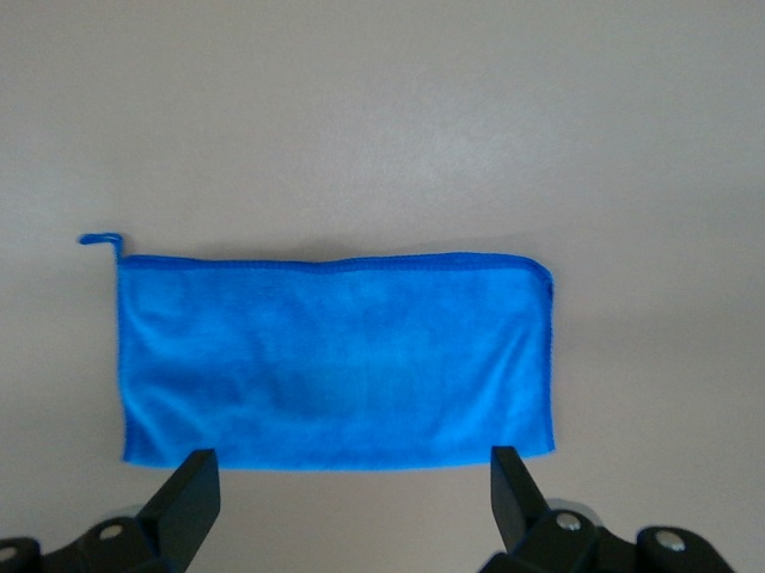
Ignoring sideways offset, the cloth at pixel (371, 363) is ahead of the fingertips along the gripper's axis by 15 cm.
